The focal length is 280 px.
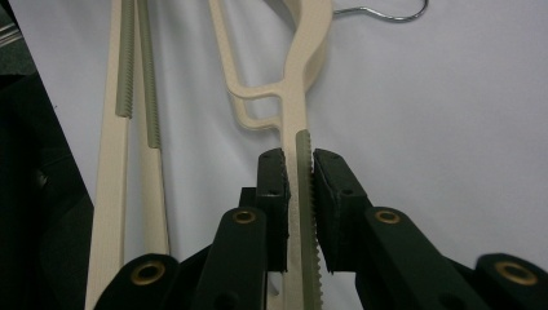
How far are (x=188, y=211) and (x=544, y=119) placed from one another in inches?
8.22

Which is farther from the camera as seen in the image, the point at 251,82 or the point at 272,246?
the point at 251,82

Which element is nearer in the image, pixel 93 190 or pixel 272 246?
pixel 272 246

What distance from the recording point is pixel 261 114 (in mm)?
169

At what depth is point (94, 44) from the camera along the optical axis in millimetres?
196

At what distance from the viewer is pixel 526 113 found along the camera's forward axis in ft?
0.54

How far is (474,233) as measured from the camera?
5.48 inches

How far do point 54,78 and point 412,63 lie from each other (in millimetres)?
236

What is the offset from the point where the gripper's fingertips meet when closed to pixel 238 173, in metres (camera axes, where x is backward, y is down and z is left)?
(-0.043, 0.004, 0.028)

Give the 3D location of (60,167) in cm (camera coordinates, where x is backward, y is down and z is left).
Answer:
(-24.5, 1.1, 18.8)

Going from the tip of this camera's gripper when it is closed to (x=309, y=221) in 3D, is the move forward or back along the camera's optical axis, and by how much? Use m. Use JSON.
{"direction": "back", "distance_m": 0.026}

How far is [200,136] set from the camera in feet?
0.54

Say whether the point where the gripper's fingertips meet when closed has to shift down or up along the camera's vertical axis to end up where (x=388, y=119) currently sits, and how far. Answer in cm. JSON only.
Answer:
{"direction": "up", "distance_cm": 2.7}

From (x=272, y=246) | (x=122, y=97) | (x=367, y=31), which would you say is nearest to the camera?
(x=272, y=246)

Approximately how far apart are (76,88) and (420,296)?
21.5 cm

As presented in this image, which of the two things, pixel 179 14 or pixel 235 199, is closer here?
pixel 235 199

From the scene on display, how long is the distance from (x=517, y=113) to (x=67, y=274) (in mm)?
320

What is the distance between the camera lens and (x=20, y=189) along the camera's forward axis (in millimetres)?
223

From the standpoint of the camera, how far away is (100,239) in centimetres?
8.6

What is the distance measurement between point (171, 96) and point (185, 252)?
0.10m

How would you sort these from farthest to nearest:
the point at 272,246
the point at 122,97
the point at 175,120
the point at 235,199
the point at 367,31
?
the point at 367,31
the point at 175,120
the point at 235,199
the point at 122,97
the point at 272,246

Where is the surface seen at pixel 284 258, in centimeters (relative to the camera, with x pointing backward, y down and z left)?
(-7.7, 2.9, -0.3)

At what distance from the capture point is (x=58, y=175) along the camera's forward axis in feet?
0.79

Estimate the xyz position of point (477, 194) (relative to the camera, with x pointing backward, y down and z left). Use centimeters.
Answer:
(-14.7, 2.1, -10.7)

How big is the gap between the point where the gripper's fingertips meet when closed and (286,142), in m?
0.02

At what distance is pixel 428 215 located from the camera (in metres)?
0.14

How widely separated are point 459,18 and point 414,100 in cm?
7.9
